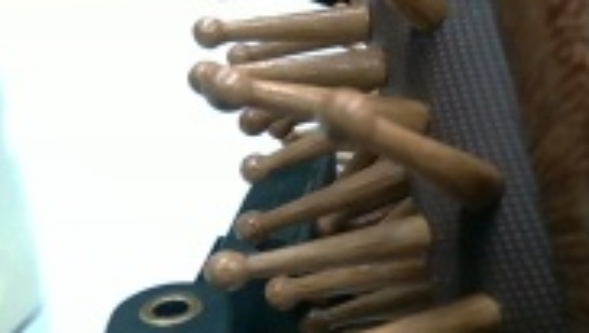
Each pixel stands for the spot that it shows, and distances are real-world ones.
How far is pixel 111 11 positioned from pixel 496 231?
0.476 m

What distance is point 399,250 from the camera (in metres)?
0.079

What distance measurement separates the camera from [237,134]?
402 millimetres

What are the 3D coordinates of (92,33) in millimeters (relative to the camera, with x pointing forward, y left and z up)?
(481, 126, 84)

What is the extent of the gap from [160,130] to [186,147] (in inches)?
0.81

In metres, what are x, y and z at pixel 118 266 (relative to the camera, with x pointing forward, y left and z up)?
(0.314, 0.074, -0.044)

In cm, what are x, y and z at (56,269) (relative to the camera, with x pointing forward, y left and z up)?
(30.9, 9.8, -4.4)

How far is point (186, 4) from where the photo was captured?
1.724ft

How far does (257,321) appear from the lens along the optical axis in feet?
0.288

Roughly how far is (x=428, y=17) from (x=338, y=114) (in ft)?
0.051

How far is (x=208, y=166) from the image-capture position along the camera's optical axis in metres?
0.376

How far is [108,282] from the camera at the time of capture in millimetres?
305

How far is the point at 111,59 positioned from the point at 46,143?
0.303ft

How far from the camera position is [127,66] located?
0.451 metres

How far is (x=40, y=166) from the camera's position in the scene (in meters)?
0.367

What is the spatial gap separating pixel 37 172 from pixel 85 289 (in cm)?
8.7

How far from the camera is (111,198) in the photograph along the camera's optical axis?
1.146ft
